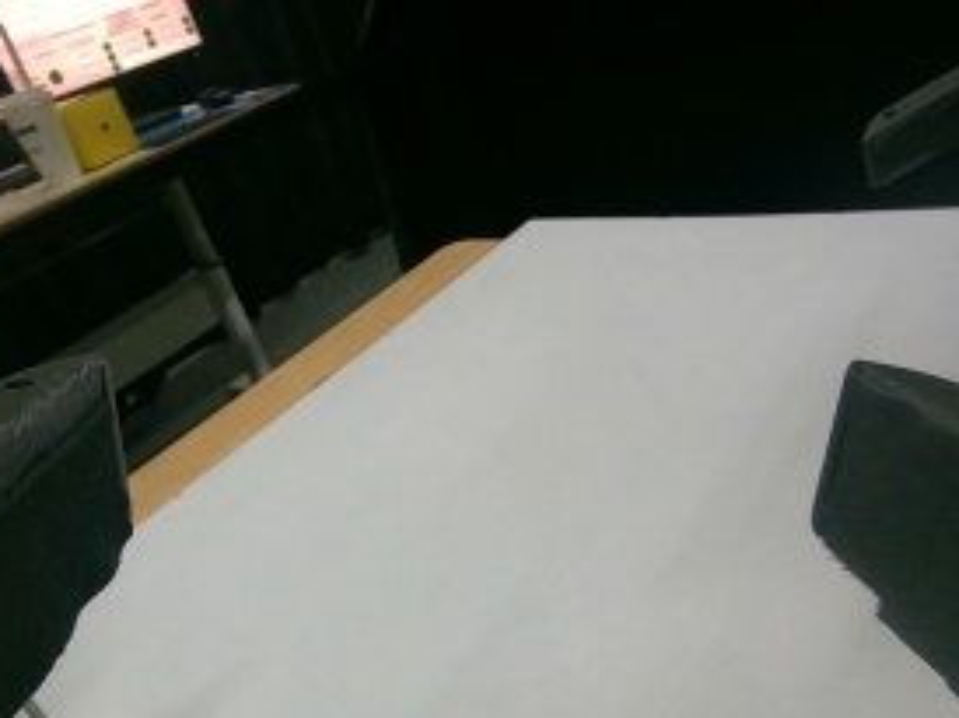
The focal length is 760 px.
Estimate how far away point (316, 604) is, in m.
0.348
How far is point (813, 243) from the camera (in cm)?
49.3
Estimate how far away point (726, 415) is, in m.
0.376
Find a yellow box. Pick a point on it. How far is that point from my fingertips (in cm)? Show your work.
Where the fingertips would meet: at (483, 434), depth ≈ 11.2 cm
Yellow box: at (92, 117), depth ≈ 125.7 cm
Forward = object depth − fingertip depth = 125.7 − 11.2 = 114.5 cm
Right of the fingertips ≈ -54.8 cm
Down from the fingertips ≈ -50.7 cm
Distance = √(forward² + right² + down²) = √(114.5² + (-54.8)² + (-50.7)²) = 136.7 cm
